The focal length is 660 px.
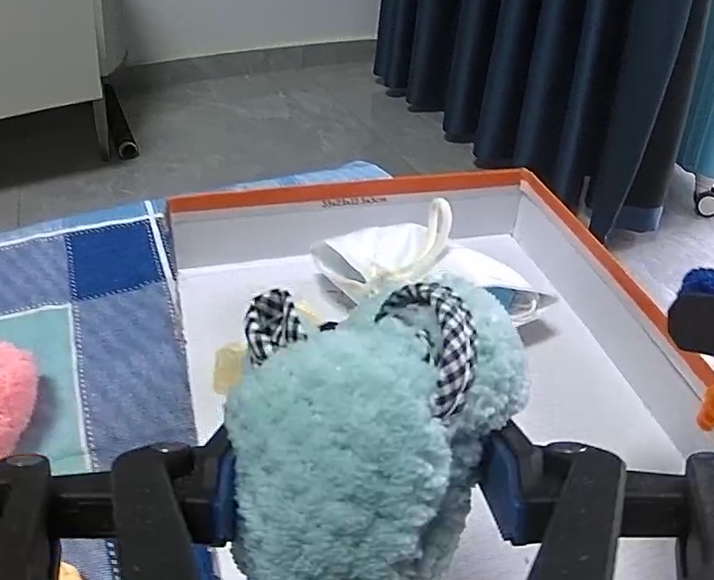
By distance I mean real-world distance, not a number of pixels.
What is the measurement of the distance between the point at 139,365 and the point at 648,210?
101.9cm

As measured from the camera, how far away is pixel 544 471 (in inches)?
4.12

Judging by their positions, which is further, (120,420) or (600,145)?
(600,145)

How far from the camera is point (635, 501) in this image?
3.57 inches

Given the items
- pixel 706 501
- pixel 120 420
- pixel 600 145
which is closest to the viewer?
pixel 706 501

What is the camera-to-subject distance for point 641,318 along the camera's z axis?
1.053 ft

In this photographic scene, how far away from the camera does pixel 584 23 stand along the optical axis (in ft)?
3.25

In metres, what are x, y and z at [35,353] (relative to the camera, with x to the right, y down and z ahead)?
(-0.175, 0.036, 0.328)

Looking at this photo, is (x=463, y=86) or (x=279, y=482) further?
(x=463, y=86)

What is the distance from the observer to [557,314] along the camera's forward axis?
374 millimetres

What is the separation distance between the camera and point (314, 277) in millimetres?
385

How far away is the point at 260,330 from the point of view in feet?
0.40

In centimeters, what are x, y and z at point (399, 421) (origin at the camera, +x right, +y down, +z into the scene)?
(0.7, 2.1, 10.5)

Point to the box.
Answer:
[601, 239]

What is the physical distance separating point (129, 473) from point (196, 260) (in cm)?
29.8

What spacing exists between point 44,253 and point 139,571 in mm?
380

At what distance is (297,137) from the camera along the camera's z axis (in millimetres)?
1415

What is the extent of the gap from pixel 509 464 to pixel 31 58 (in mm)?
1148
